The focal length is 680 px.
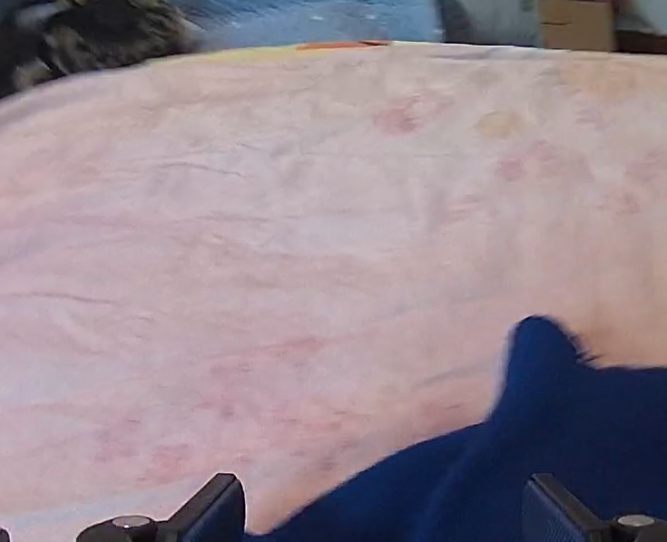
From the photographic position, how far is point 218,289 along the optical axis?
0.32m

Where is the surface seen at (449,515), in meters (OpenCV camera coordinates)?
(0.032, 0.068, 0.179)

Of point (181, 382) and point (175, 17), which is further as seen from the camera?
point (175, 17)

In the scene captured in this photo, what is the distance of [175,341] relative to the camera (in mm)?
289

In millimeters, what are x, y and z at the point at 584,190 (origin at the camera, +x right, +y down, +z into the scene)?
(138, -46, 358)

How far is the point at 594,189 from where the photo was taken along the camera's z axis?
35.9 centimetres

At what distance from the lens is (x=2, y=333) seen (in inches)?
12.02

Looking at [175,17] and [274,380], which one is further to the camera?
[175,17]

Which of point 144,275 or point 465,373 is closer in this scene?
point 465,373

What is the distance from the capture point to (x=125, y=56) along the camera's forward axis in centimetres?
64.3

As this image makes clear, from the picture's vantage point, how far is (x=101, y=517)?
0.22m

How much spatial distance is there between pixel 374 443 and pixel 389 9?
64.8cm

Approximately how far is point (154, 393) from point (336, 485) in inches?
3.73

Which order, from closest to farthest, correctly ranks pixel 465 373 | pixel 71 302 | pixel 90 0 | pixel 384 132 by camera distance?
pixel 465 373 → pixel 71 302 → pixel 384 132 → pixel 90 0

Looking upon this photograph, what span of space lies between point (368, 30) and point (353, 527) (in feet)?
2.20

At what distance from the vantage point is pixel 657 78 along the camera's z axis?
480 millimetres

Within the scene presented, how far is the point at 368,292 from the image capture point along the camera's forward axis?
0.994 ft

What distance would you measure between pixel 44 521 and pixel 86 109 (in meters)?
0.39

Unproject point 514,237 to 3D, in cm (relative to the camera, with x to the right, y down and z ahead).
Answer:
(8.9, -1.8, 32.8)

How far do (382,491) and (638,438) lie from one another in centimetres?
8.8

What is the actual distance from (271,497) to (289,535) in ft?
0.10

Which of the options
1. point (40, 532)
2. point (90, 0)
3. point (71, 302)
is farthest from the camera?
point (90, 0)

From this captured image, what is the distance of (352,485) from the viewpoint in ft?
0.66
